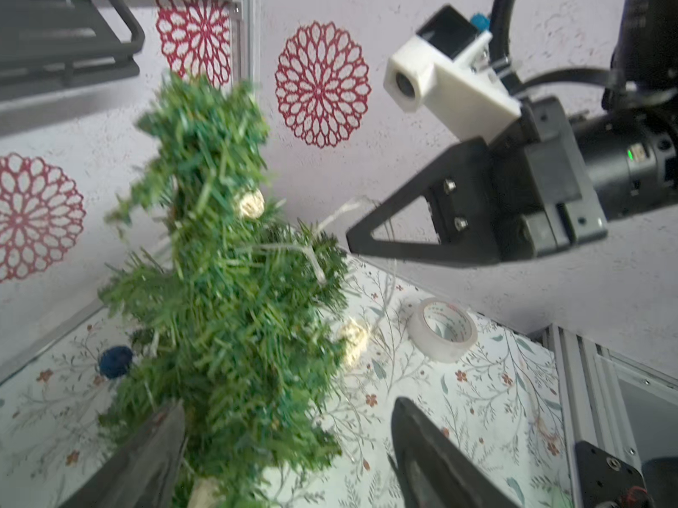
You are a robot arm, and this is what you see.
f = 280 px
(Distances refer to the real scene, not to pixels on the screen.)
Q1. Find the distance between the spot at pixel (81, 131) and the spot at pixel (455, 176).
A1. 454 millimeters.

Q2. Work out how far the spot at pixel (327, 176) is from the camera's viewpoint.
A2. 669 millimeters.

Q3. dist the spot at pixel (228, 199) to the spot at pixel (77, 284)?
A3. 472 millimeters.

